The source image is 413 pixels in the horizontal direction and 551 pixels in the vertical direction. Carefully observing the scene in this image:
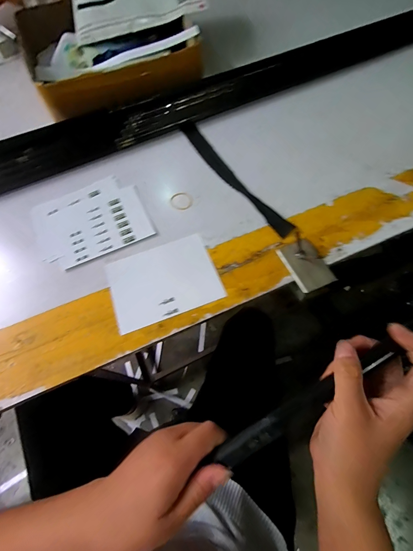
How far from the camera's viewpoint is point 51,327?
386 mm

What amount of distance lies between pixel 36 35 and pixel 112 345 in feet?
2.693

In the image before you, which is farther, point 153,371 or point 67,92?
point 153,371

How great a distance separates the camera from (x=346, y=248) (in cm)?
42.3

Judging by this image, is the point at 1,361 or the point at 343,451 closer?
the point at 343,451

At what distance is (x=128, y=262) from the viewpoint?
0.435m

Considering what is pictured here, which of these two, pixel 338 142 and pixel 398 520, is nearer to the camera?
pixel 338 142

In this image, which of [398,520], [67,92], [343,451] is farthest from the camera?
[398,520]

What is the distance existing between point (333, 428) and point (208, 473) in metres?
0.106

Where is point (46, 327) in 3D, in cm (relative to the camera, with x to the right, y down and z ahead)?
(-23.6, 7.6, 38.6)

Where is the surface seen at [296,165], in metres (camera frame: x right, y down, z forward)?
(0.175, -0.213, 0.507)

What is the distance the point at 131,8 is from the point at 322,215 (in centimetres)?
68.2

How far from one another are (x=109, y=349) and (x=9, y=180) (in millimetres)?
410

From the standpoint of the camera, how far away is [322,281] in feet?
1.289

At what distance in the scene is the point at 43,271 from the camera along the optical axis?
0.538 metres

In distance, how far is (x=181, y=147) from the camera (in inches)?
20.94

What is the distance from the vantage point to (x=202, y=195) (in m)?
0.488

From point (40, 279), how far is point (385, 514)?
118.6cm

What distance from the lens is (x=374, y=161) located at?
500 millimetres

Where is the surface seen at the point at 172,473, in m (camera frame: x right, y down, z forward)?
(-0.026, 0.152, 0.201)

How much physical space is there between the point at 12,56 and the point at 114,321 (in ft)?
2.727

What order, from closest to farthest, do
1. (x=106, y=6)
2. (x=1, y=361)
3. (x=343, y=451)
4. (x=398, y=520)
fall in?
(x=343, y=451) < (x=1, y=361) < (x=106, y=6) < (x=398, y=520)

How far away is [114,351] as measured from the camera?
36.7 centimetres
